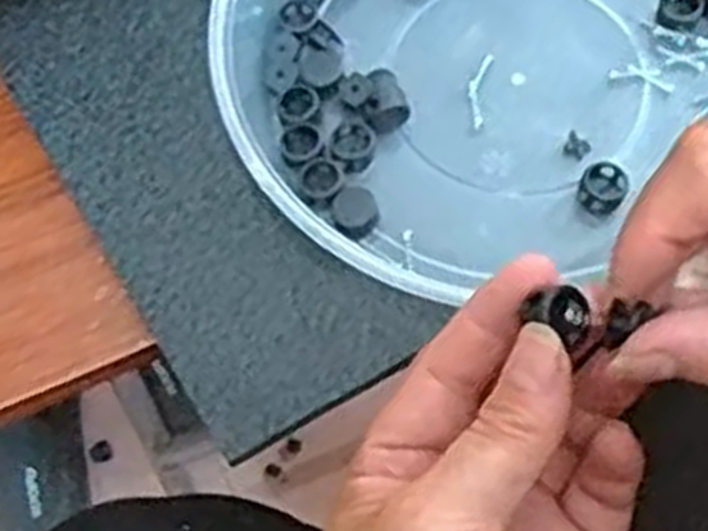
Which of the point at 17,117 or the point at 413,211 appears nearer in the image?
the point at 413,211

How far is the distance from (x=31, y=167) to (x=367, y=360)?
17.0 centimetres

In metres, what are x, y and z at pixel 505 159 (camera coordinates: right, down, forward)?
(0.058, -0.040, 0.457)

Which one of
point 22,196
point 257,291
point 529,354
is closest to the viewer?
point 529,354

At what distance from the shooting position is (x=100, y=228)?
463 millimetres

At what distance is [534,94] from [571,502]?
0.670 ft

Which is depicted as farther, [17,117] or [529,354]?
[17,117]

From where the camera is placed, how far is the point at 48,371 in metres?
0.444

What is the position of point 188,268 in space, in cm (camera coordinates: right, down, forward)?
(-6.3, 0.1, 44.9)

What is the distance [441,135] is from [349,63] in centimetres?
4.8

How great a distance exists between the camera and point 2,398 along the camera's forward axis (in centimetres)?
44.3

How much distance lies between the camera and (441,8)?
1.630 feet

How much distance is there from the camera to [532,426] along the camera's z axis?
0.922 feet

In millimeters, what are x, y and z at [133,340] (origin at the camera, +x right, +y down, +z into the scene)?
(-83, 28, 444)

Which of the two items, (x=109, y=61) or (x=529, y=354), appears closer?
(x=529, y=354)

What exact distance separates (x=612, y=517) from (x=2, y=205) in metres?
0.289

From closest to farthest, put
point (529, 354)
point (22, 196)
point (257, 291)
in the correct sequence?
point (529, 354)
point (257, 291)
point (22, 196)

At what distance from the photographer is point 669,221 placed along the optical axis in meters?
0.264

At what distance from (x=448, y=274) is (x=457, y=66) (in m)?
0.094

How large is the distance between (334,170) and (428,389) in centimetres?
16.5

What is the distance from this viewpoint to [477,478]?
275mm

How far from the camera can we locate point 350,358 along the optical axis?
0.427 meters

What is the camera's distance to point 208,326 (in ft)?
1.431
